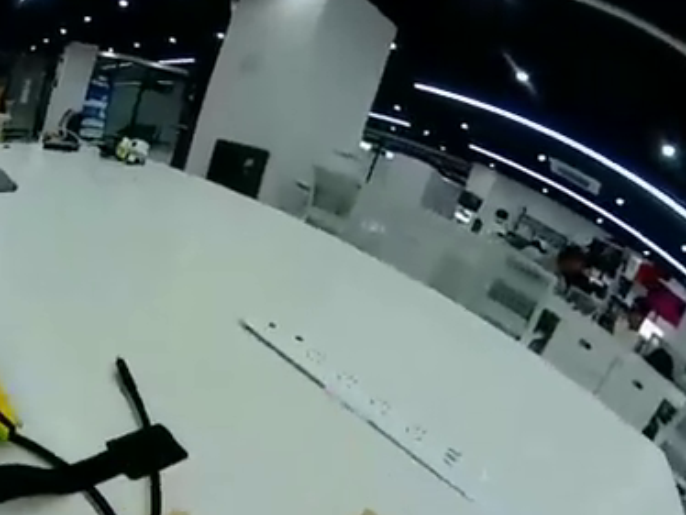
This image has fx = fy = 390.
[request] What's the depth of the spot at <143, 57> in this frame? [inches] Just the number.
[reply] 192.7
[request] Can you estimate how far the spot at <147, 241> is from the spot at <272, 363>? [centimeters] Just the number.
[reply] 33.1
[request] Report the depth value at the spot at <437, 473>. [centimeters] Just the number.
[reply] 28.7
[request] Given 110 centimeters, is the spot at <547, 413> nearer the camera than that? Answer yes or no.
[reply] yes
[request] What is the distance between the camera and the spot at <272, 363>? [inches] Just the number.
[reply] 13.9
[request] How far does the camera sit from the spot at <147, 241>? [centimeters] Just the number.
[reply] 54.7
